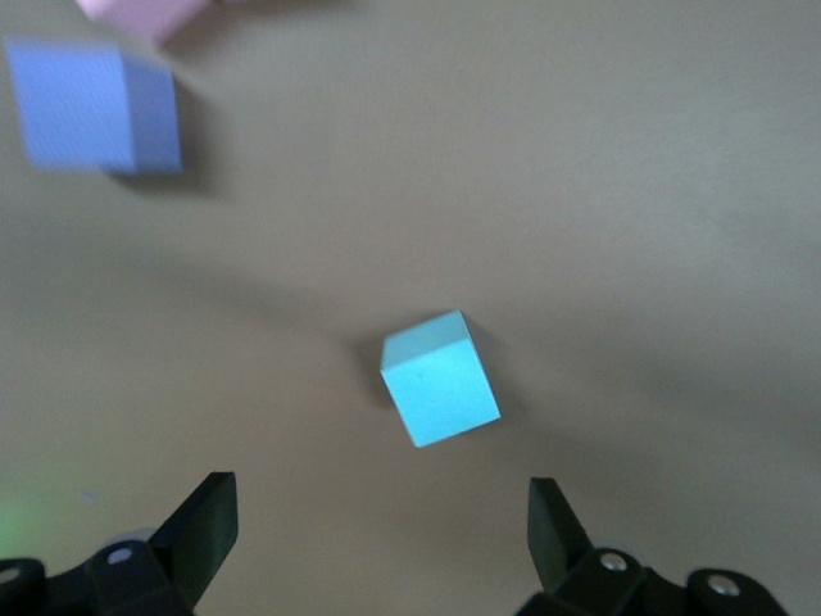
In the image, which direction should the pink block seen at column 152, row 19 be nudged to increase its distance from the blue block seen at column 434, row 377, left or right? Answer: Left.
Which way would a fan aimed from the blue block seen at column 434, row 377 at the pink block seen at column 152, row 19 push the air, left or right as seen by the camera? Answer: Left.
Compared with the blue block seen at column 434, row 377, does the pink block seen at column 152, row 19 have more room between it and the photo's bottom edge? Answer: Yes.
